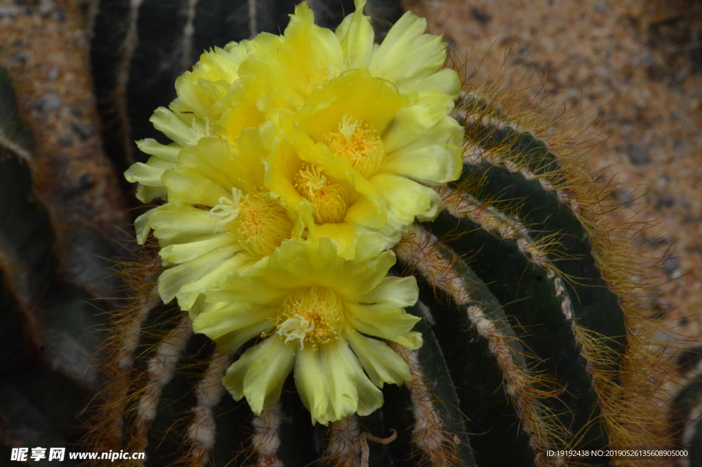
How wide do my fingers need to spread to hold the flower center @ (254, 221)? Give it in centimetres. 1.8
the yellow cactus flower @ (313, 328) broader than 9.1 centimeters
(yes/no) no
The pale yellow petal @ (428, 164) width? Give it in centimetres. 0.9
